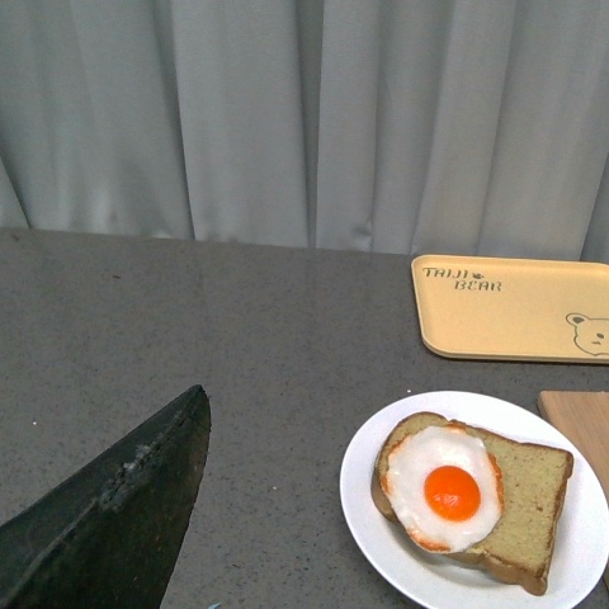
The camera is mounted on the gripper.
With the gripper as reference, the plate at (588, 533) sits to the right.
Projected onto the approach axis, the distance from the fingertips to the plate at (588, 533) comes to 15.2cm.
